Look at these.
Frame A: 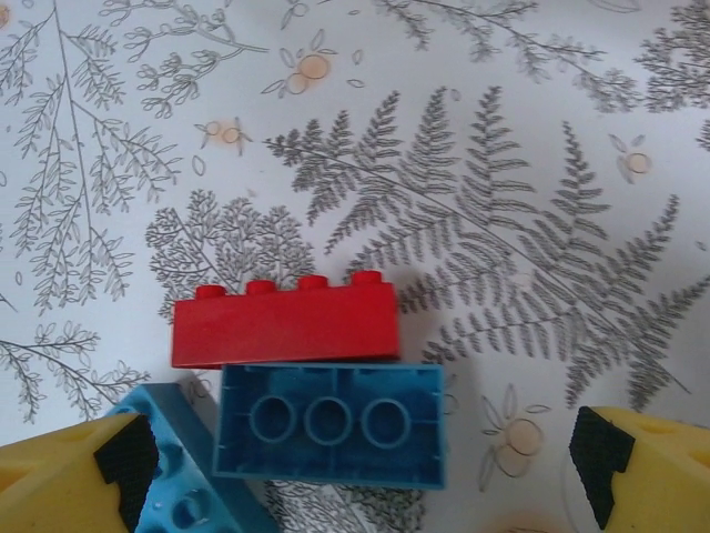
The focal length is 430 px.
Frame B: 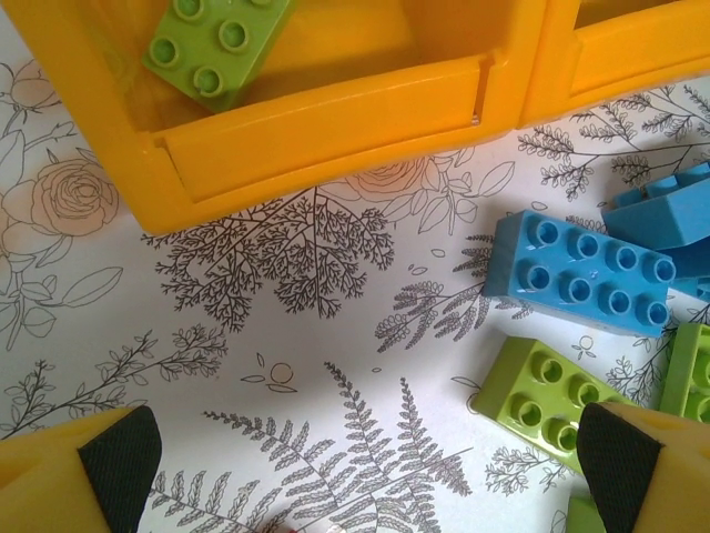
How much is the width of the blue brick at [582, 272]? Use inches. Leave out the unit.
1.3
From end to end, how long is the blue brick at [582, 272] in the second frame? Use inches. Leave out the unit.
2.6
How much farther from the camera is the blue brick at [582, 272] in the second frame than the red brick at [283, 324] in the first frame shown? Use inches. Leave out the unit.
1.2
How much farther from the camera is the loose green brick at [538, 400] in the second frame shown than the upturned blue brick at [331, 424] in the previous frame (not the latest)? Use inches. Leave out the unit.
0.9
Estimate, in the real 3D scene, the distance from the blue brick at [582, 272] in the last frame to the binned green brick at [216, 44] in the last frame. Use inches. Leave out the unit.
5.7
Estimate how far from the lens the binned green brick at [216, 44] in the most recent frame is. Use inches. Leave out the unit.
5.3
